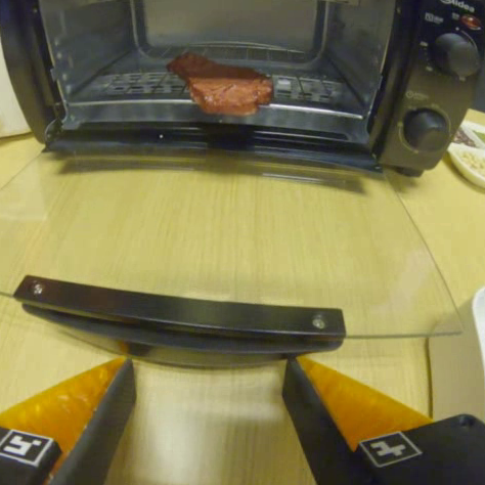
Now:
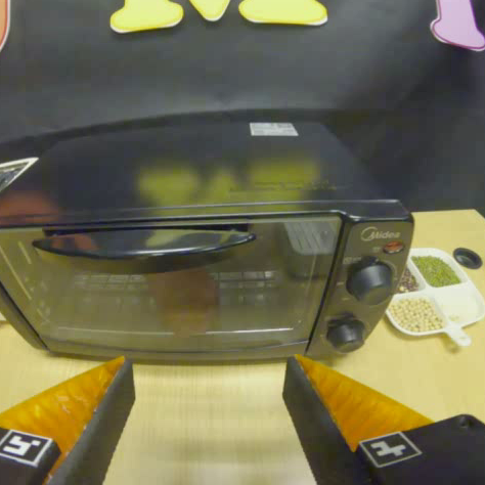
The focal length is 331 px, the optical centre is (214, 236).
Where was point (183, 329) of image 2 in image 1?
[234, 96]
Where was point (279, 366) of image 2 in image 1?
[341, 184]
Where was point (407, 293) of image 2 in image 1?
[469, 148]
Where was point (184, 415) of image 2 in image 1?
[218, 220]
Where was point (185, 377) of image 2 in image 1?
[223, 181]
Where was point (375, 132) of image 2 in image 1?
hidden
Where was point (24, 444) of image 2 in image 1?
on the gripper
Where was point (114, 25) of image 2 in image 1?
out of view
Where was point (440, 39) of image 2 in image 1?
out of view
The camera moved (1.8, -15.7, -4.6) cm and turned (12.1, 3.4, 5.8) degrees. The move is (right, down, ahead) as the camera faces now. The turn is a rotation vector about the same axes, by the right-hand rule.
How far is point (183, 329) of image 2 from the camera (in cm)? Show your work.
Match in image 1: (234, 96)
Lens distortion: too large to triangulate
Depth by eye: about 27.2 cm
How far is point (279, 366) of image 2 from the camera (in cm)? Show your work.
Match in image 1: (341, 184)
Lens distortion: too large to triangulate
Depth by eye: about 31.0 cm
